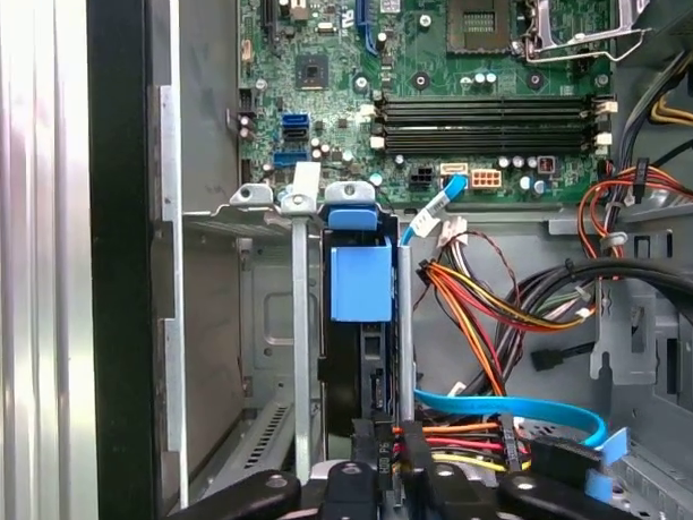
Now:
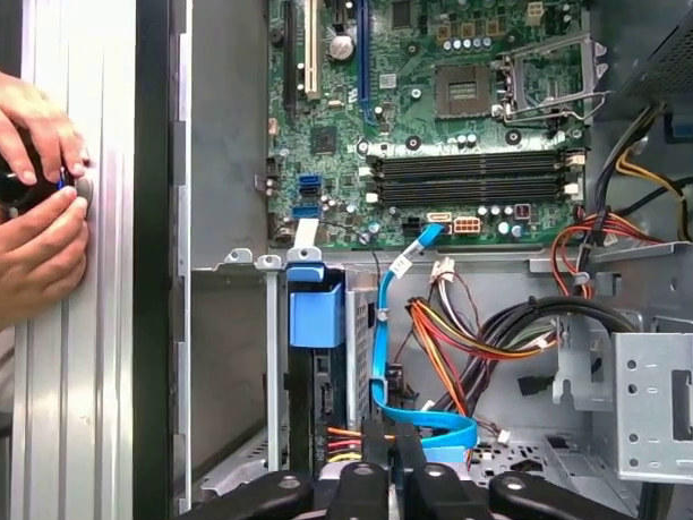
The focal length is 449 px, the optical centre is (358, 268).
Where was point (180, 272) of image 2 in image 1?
[166, 215]
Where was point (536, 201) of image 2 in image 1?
[559, 153]
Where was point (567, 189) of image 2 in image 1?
[600, 139]
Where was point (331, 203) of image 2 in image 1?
[324, 148]
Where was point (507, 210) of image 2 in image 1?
[531, 162]
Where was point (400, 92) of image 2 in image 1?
[404, 18]
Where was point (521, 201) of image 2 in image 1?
[544, 152]
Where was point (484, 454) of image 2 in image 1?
hidden
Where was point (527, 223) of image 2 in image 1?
[548, 179]
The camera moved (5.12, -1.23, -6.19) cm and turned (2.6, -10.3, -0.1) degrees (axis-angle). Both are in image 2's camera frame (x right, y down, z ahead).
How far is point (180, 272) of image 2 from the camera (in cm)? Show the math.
Match in image 1: (166, 215)
Lens distortion: small
With the camera's turn undone = (166, 215) rotated by (-2.6, 10.3, 0.1) degrees = (256, 238)
Disparity in x = 256 - 180 = 76 px
Pixels from centre = 256 - 358 = -102 px
Depth = (focal length · move right - pixels from centre · move ahead) / disparity = (449 · 5.12 - (-102) · (-6.19)) / 76 = (2298.88 - 631.38) / 76 = 1667.5 / 76 = 21.9 cm
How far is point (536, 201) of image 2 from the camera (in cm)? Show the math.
Match in image 1: (559, 153)
Lens distortion: small
With the camera's turn undone = (559, 153) rotated by (-2.6, 10.3, 0.1) degrees = (663, 164)
Disparity in x = 663 - 536 = 127 px
Pixels from centre = 663 - 358 = 305 px
Depth = (focal length · move right - pixels from centre · move ahead) / disparity = (449 · 5.12 - 305 · (-6.19)) / 127 = (2298.88 - (-1887.95)) / 127 = 4186.83 / 127 = 33.0 cm
